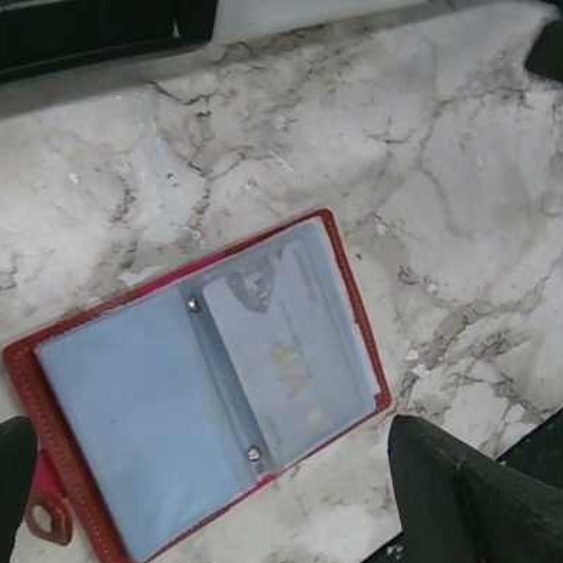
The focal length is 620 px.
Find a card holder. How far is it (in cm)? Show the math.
Location: (204, 378)
Endpoints: (143, 285), (237, 500)
Apparent span = sqrt((237 - 143)^2 + (500 - 285)^2) = 235 px
Real span ≈ 10.0 cm
Depth = focal length * real span / apparent span = 620 * 10.0 / 235 = 26.4 cm
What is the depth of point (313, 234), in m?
0.280
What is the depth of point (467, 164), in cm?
33.8
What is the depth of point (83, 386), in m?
0.233
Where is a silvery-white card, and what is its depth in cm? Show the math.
Location: (272, 308)
Endpoints: (249, 251), (329, 438)
Apparent span = sqrt((329 - 249)^2 + (438 - 251)^2) = 203 px
Real span ≈ 9.3 cm
Depth = focal length * real span / apparent span = 620 * 9.3 / 203 = 28.4 cm
